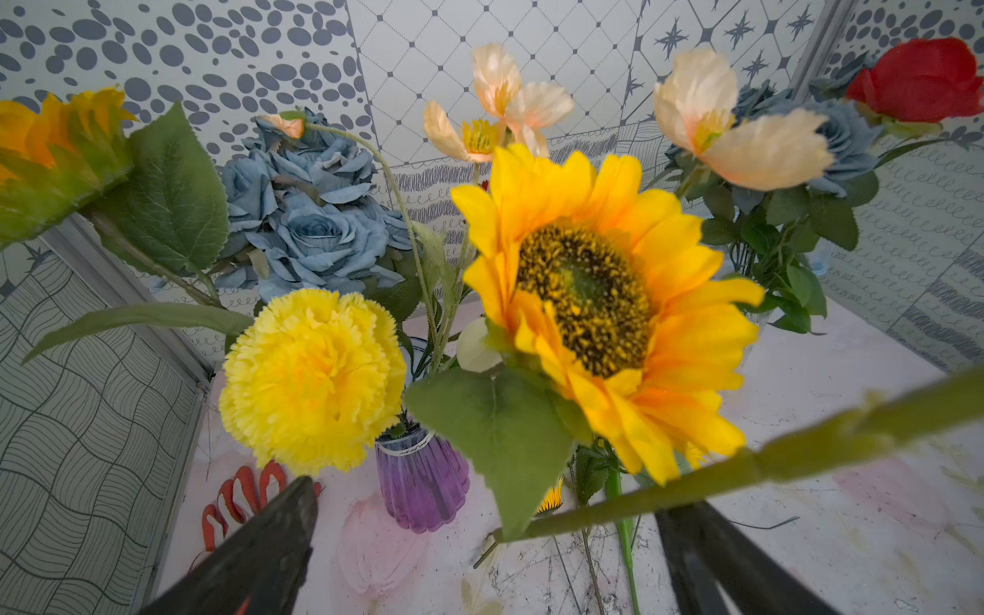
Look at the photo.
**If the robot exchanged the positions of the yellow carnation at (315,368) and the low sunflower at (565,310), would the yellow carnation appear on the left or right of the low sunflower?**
right

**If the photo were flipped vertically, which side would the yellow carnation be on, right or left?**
left

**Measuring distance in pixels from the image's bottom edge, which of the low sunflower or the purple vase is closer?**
the purple vase

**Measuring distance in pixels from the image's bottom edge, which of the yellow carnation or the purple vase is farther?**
the yellow carnation

